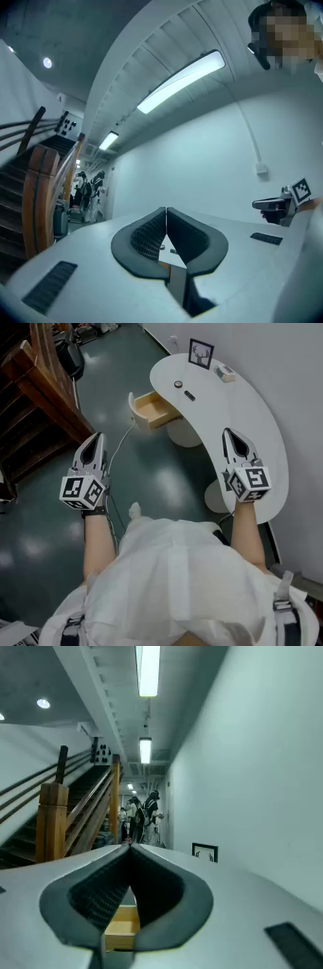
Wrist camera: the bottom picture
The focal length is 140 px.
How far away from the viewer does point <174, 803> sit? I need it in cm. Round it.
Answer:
I'd estimate 292 centimeters.
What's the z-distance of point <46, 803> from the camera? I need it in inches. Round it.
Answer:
Roughly 31 inches.
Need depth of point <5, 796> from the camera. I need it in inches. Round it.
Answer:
Roughly 53 inches.
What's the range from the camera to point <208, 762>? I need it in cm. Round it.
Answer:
131 centimeters, roughly.
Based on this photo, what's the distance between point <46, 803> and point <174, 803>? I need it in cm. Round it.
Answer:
I'd say 238 centimeters.
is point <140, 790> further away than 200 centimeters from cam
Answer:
Yep.
